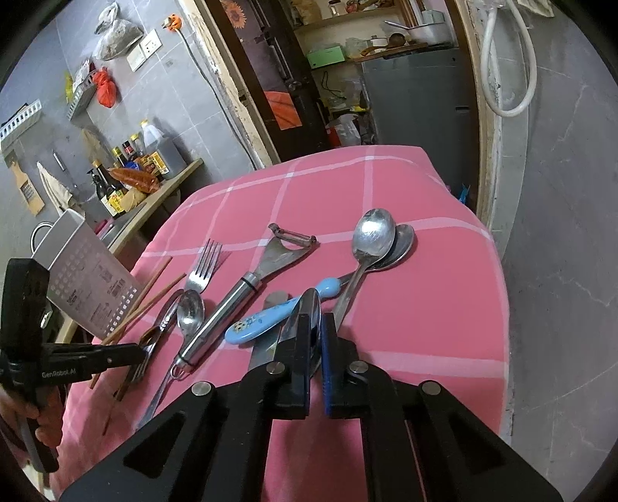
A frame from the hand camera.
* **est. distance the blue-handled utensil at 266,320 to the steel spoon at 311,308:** 3.9cm
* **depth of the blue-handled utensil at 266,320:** 14.8cm
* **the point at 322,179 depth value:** 25.3cm
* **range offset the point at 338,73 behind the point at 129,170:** 79.9cm
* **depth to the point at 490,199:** 59.5cm
